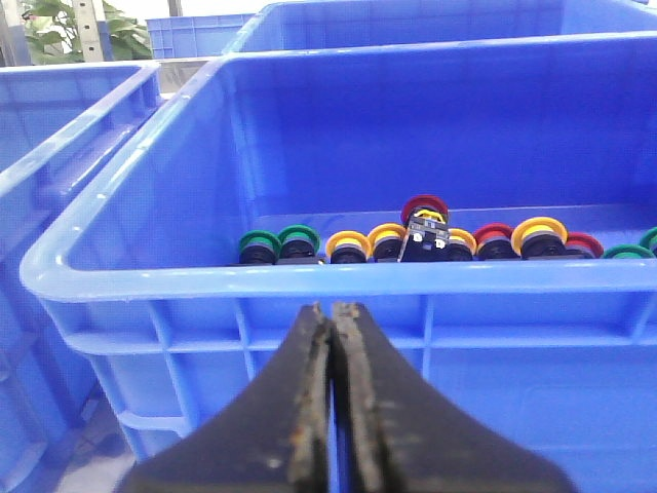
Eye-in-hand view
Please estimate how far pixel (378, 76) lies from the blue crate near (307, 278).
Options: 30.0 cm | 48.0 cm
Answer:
30.0 cm
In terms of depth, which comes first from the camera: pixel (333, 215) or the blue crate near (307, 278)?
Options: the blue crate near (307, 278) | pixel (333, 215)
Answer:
the blue crate near (307, 278)
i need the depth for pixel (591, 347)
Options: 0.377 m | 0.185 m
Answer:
0.185 m
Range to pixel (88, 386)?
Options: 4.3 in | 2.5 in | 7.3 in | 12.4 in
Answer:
12.4 in
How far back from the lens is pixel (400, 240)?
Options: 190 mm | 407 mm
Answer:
407 mm
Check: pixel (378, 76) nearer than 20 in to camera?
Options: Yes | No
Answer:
Yes
